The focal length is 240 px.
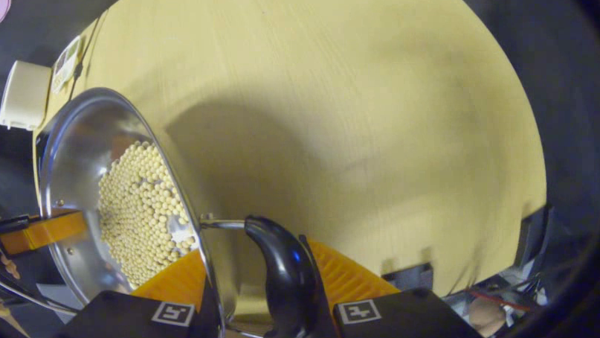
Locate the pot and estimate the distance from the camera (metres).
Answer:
(82, 148), 0.180 metres

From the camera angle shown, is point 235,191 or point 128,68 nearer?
point 235,191

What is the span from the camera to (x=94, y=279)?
0.182 meters

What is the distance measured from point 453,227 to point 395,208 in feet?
0.234

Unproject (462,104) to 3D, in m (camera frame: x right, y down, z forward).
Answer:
(0.170, -0.066, 0.194)

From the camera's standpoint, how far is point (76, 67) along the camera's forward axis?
0.972 ft

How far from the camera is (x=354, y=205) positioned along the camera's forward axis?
220mm

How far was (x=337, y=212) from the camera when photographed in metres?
0.223

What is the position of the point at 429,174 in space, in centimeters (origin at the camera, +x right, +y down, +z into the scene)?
(12.4, 0.9, 20.4)

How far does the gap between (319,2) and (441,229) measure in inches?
12.39

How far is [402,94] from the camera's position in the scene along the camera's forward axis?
20.8 cm

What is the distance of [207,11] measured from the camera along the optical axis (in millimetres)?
256

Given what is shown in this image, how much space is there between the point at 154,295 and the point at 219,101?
23.3cm

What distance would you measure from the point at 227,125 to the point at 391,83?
17.9 cm

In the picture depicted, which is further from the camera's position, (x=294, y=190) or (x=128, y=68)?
(x=128, y=68)

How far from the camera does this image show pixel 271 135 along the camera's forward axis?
237 millimetres

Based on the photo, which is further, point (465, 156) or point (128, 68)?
point (128, 68)

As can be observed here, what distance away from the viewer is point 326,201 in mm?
225
